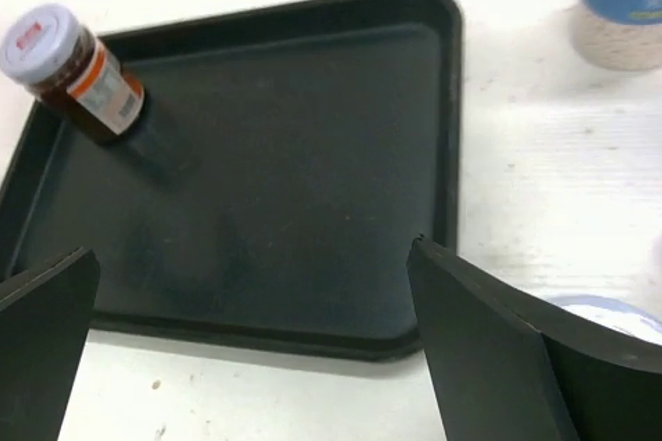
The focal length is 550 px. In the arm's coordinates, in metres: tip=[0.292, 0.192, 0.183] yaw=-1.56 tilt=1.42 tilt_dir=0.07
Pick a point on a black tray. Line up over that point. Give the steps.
Black tray: at (315, 110)
Going straight down, the gripper lands at: (388, 373)
Error right in the picture: about -0.027 m
Error up in the picture: about 0.172 m
Picture right, in the arm's axes = (cos(yaw), sin(yaw)) = (cos(-1.56), sin(-1.56)) = (0.011, -1.000)
Picture up, in the arm's axes = (-sin(yaw), cos(yaw)) = (1.000, 0.011)
Move = error right * picture right + error up * picture up = -0.027 * (0.011, -1.000) + 0.172 * (1.000, 0.011) = (0.172, 0.029) m
Goal = tip + move = (0.292, 0.192) + (0.172, 0.029) = (0.464, 0.221) m
Length of the move = sqrt(0.172^2 + 0.029^2) = 0.174 m
Already lined up (within 0.02 m)? 0.174 >= 0.02, so no
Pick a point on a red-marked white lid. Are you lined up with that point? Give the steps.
Red-marked white lid: at (36, 47)
Going straight down, the gripper lands at: (388, 373)
Error right in the picture: about -0.185 m
Error up in the picture: about 0.205 m
Picture right, in the arm's axes = (cos(yaw), sin(yaw)) = (cos(-1.56), sin(-1.56)) = (0.011, -1.000)
Picture up, in the arm's axes = (-sin(yaw), cos(yaw)) = (1.000, 0.011)
Move = error right * picture right + error up * picture up = -0.185 * (0.011, -1.000) + 0.205 * (1.000, 0.011) = (0.203, 0.187) m
Goal = tip + move = (0.292, 0.192) + (0.203, 0.187) = (0.495, 0.379) m
Length of the move = sqrt(0.203^2 + 0.187^2) = 0.276 m
Lined up (within 0.02 m)? 0.276 >= 0.02, so no
